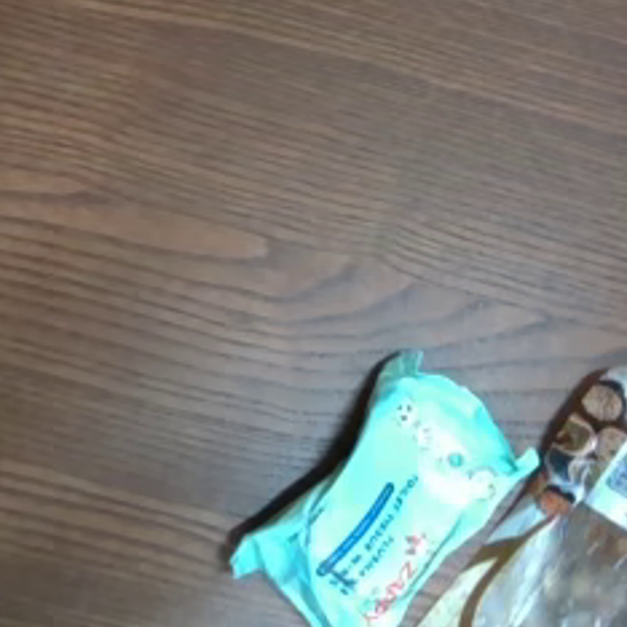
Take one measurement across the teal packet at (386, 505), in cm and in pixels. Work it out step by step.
True size ≈ 11.6 cm
Endpoints: (300, 612), (474, 398)
Size in pixels = √((474 − 300)² + (612 − 398)²) = 276 px
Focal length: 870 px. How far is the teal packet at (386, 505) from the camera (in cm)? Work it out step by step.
Depth = focal length × true size / size in pixels = 870 × 11.6 / 276 = 36.6 cm
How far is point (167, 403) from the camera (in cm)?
38.2
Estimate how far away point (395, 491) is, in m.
0.354
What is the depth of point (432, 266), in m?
0.391
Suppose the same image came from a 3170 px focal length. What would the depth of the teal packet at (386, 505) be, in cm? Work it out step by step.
Depth = focal length × true size / size in pixels = 3170 × 11.6 / 276 = 133.2 cm
